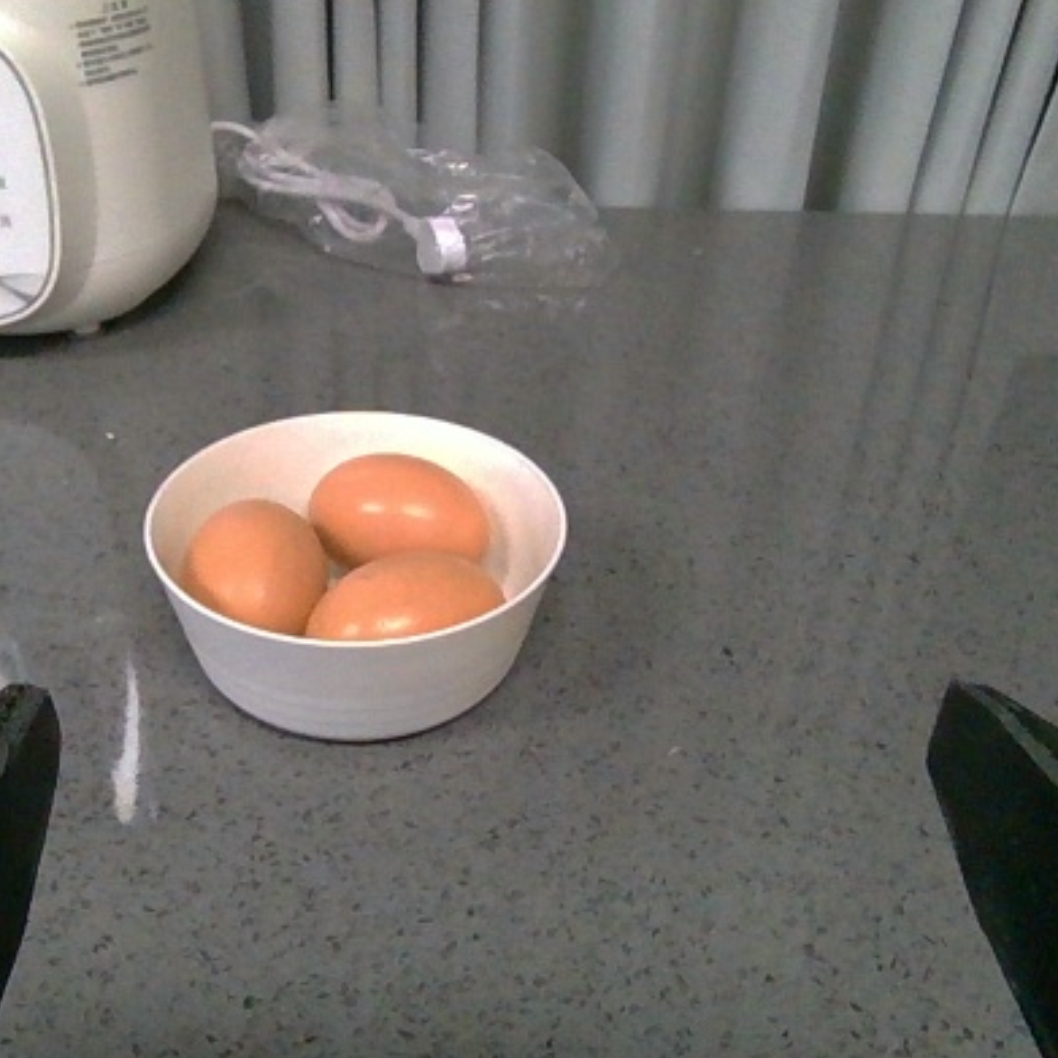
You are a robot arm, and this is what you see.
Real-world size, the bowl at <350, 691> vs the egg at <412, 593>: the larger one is the bowl.
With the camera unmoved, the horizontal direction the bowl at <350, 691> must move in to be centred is right.
